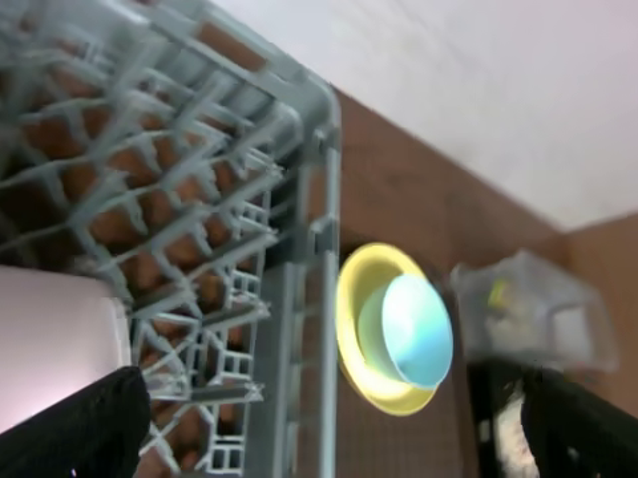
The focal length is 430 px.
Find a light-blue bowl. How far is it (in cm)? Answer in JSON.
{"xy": [404, 320], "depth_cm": 51.1}
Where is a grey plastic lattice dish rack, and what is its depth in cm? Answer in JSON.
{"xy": [124, 158], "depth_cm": 33.3}
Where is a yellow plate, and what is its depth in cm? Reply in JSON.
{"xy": [378, 263], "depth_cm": 50.0}
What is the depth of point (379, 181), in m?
0.582
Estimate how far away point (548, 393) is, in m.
0.087
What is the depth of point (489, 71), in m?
0.557
